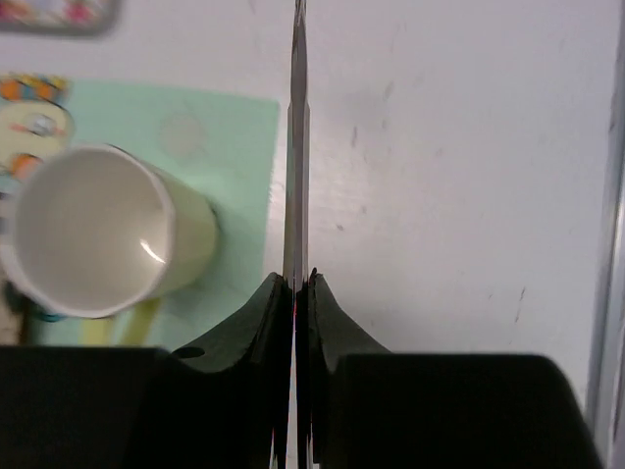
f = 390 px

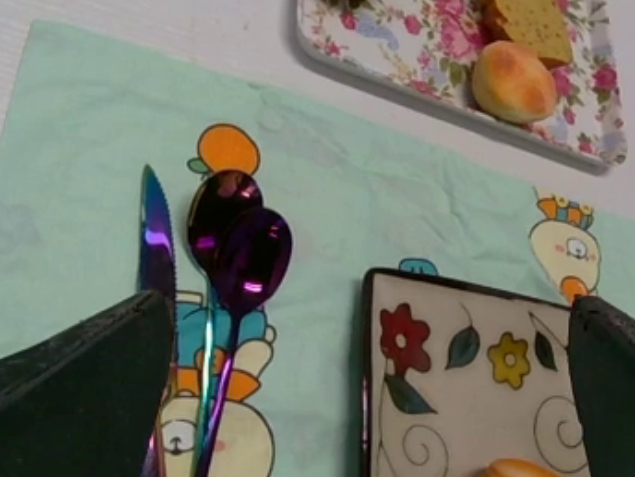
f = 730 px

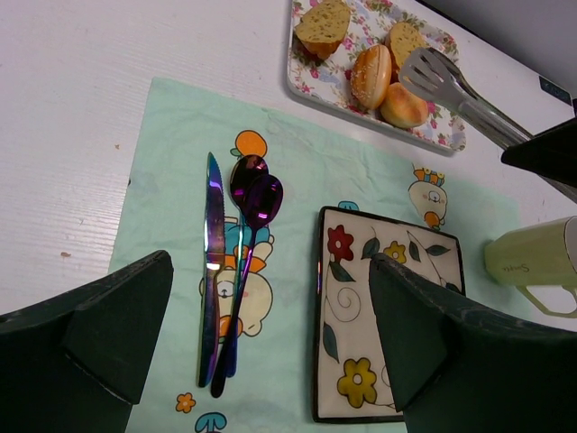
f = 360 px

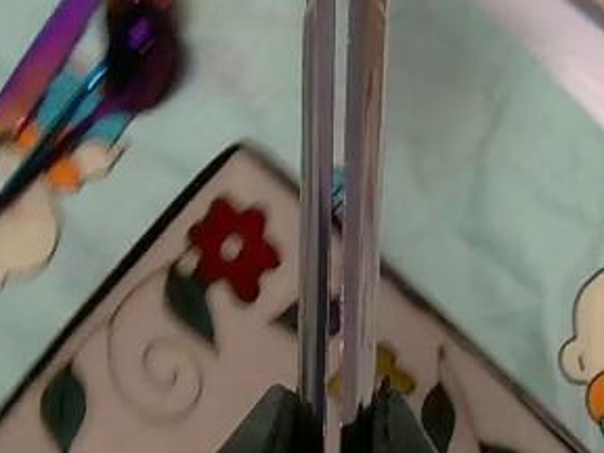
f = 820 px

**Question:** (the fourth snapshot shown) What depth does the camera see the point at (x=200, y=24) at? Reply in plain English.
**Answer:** It's 38.1 cm away.

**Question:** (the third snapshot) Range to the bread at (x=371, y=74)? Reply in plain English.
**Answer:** 42.2 cm.

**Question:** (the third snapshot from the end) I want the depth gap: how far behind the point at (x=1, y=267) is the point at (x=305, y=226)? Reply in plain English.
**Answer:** Approximately 8.0 cm.

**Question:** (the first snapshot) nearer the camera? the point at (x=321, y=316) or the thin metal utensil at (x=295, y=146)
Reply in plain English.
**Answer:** The point at (x=321, y=316) is closer.

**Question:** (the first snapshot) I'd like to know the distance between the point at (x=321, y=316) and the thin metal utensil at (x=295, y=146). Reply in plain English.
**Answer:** Around 22.4 cm, point to point.

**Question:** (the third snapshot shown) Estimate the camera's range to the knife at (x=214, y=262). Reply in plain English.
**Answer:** The camera is 33.3 cm from the knife at (x=214, y=262).

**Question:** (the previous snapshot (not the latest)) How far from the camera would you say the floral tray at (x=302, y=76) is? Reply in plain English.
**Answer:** I'd say 43.2 cm.

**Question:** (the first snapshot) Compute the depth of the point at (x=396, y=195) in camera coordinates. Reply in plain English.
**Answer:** About 29.8 cm from the camera.

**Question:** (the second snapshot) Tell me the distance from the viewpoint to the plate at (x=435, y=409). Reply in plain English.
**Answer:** I'd estimate 40.5 cm.

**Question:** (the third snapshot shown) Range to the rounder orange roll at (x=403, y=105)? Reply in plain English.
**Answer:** It's about 44.5 cm away.

